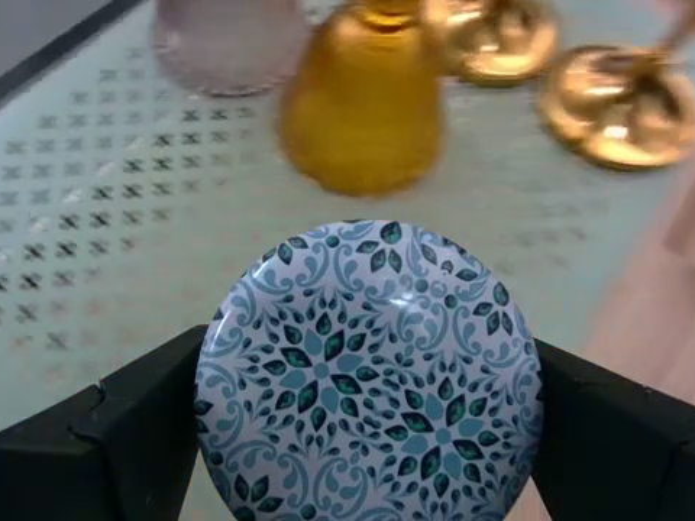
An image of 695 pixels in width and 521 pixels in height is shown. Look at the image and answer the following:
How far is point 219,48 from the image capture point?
0.19 m

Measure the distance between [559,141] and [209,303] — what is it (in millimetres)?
160

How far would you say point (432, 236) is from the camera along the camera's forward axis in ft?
0.28

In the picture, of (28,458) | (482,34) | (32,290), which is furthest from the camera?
(482,34)

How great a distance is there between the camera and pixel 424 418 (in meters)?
0.08

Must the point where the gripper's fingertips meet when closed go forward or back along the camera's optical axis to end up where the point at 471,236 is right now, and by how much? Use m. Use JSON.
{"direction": "forward", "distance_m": 0.074}

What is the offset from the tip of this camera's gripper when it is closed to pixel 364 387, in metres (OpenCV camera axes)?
(0.001, 0.001, -0.032)

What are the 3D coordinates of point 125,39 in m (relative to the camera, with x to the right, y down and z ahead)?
(-0.099, -0.099, 0.202)

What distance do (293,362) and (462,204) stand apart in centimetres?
13.0

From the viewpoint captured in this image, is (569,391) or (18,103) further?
(18,103)

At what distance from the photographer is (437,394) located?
0.257 ft

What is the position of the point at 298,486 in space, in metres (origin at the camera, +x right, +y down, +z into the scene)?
(-0.008, 0.036, 0.074)

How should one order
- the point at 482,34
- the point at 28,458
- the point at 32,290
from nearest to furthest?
the point at 28,458 < the point at 32,290 < the point at 482,34

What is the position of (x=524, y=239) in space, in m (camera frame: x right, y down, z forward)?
(0.068, -0.008, 0.186)

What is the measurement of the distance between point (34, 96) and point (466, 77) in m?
0.19

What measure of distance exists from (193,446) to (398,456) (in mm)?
40

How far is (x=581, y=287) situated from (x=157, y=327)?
15.4 cm

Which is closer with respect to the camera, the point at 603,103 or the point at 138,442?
the point at 138,442

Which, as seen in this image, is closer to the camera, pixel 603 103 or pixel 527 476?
pixel 527 476

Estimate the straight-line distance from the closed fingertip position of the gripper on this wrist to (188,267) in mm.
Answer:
83

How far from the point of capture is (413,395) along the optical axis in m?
0.08

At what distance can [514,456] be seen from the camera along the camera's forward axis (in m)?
0.08

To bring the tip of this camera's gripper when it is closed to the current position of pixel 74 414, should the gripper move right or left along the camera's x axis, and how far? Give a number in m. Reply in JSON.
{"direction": "left", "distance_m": 0.040}

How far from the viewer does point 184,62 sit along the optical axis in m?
0.20

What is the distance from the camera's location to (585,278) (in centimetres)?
18.2

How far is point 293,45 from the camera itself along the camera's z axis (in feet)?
0.65
